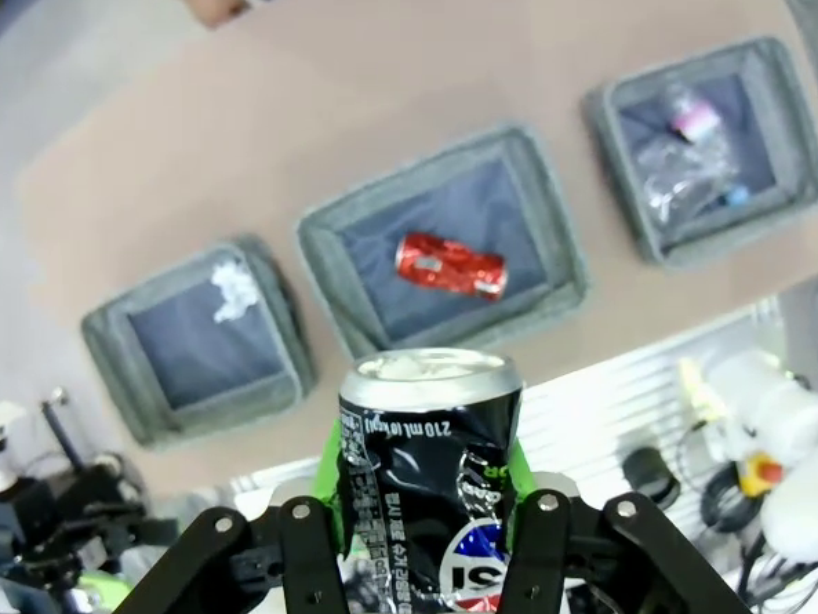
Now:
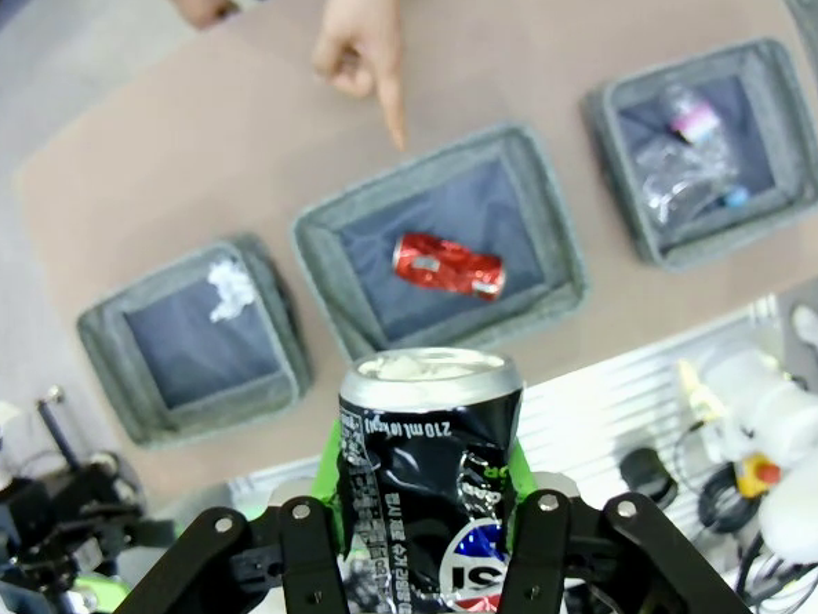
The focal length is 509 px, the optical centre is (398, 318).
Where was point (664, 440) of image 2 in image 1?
[666, 440]
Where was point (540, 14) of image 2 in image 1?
[540, 15]
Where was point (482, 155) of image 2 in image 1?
[483, 155]
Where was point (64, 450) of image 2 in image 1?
[68, 451]
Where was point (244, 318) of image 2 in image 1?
[248, 318]
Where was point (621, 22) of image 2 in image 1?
[621, 22]
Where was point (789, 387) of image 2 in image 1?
[791, 385]
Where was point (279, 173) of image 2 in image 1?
[282, 174]
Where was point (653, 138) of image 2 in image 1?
[653, 138]
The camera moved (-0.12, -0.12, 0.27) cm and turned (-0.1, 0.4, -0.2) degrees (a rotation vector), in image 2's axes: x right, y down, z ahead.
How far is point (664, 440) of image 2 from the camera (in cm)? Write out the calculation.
Match in image 1: (666, 440)
Lens distortion: too large to triangulate
Depth by eye ≈ 79.6 cm
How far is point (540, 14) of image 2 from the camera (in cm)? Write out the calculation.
Match in image 1: (540, 15)
Lens distortion: too large to triangulate
Depth by eye ≈ 52.0 cm
